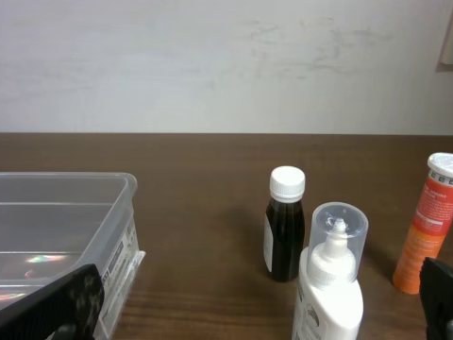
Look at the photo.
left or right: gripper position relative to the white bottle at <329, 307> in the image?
left
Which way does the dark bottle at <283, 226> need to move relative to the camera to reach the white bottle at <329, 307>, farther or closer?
closer
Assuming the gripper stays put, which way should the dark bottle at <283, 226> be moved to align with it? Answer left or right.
left
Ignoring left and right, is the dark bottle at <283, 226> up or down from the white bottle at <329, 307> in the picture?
up
